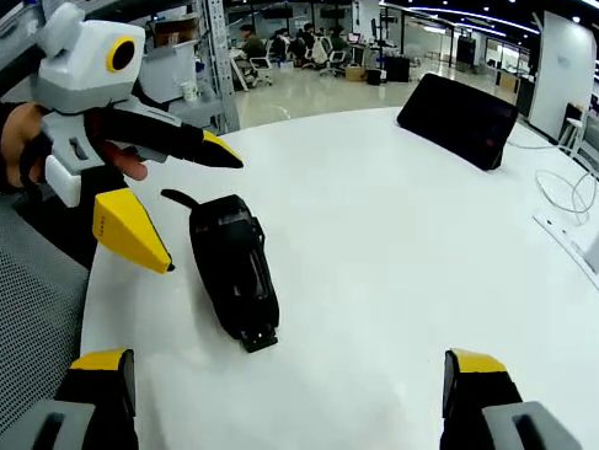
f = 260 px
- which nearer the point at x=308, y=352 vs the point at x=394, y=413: The point at x=394, y=413
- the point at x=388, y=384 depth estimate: 15.1 cm
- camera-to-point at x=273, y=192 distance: 32.5 cm
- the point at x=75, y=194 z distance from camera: 9.4 cm
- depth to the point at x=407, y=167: 36.2 cm
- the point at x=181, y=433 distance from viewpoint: 12.3 cm
